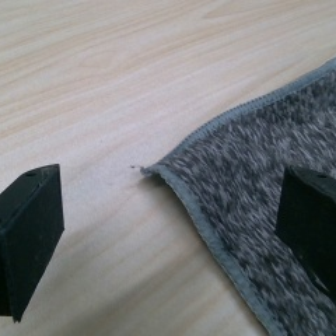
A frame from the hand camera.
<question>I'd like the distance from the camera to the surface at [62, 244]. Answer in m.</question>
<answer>Approx. 0.11 m.</answer>
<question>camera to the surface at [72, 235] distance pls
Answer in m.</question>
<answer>Approx. 0.12 m.</answer>
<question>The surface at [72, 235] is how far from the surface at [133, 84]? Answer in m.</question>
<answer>Approx. 0.08 m.</answer>
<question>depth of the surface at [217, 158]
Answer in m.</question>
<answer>Approx. 0.13 m.</answer>
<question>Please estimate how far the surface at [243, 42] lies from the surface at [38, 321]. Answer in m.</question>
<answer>Approx. 0.18 m.</answer>
